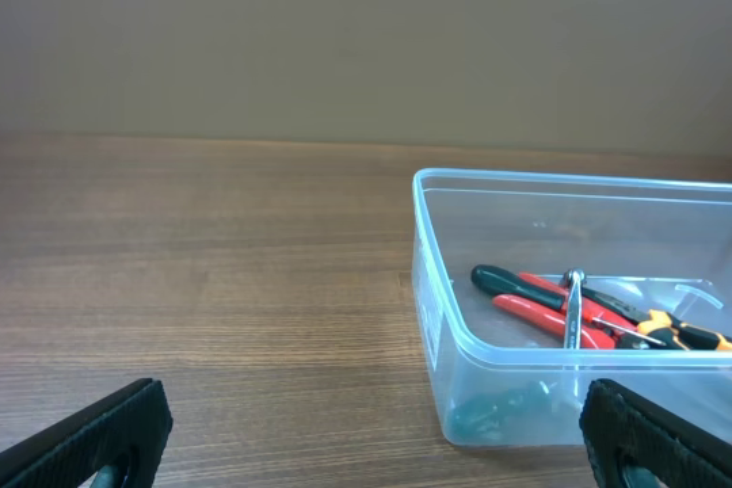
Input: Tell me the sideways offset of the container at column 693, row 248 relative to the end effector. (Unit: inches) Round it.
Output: 11 right
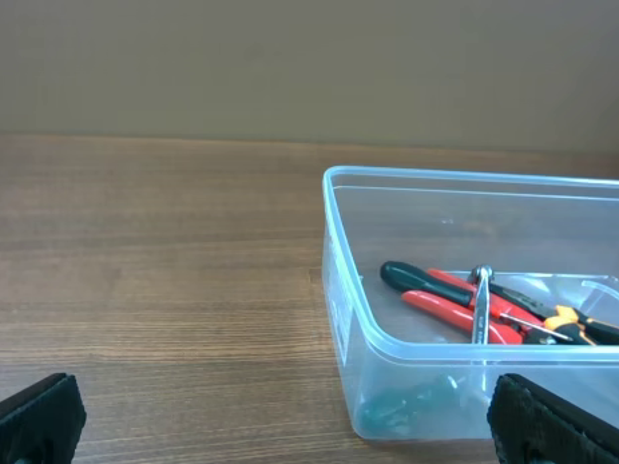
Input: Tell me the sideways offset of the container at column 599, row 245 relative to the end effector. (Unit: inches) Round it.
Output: 11 right
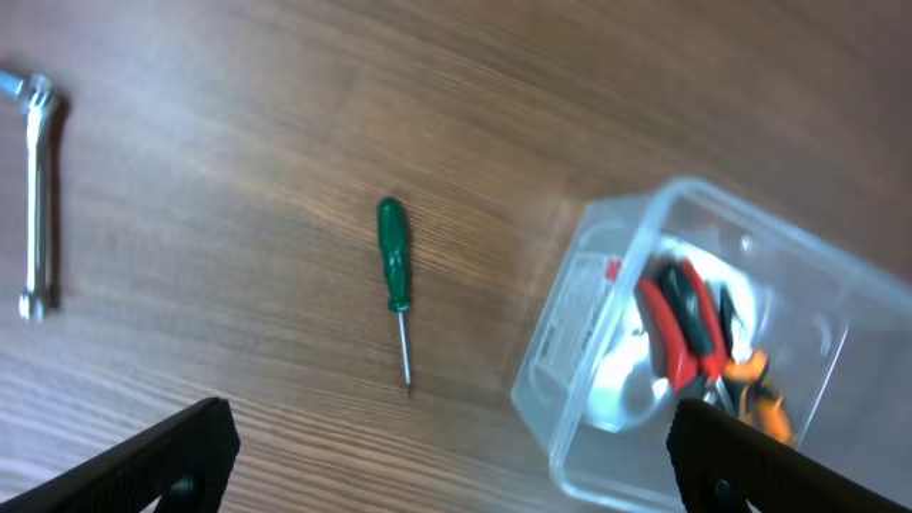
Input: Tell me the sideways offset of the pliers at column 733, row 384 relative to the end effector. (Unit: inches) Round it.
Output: 9 right
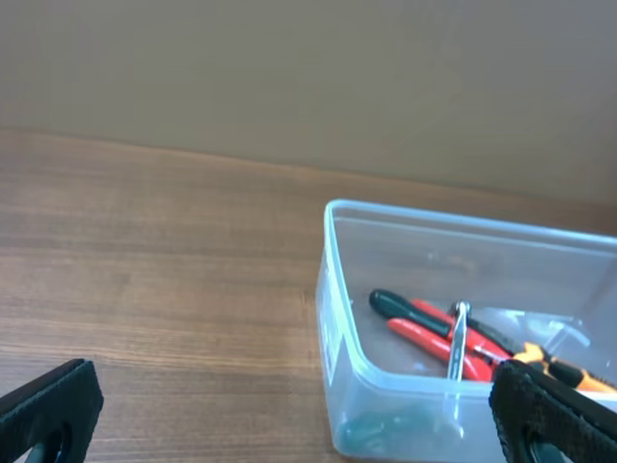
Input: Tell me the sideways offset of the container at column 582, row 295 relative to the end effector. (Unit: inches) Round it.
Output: 11 right
